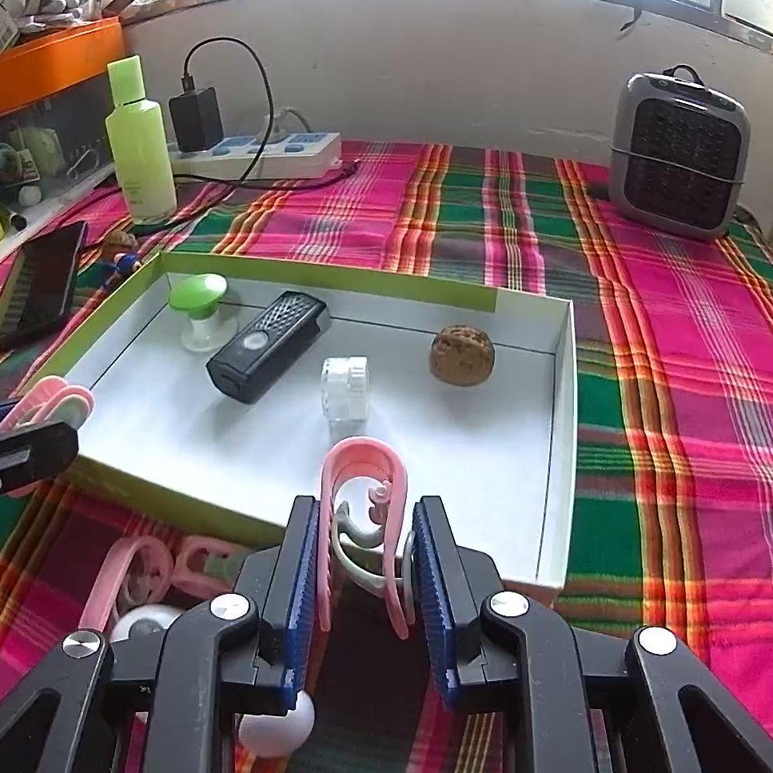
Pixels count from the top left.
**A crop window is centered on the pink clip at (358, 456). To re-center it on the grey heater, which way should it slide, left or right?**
Right

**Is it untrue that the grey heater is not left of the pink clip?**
No

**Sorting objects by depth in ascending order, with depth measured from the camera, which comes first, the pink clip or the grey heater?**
The pink clip

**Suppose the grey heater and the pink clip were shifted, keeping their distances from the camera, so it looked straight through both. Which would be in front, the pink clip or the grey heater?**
The pink clip

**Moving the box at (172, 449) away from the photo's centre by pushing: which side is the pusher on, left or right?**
Right

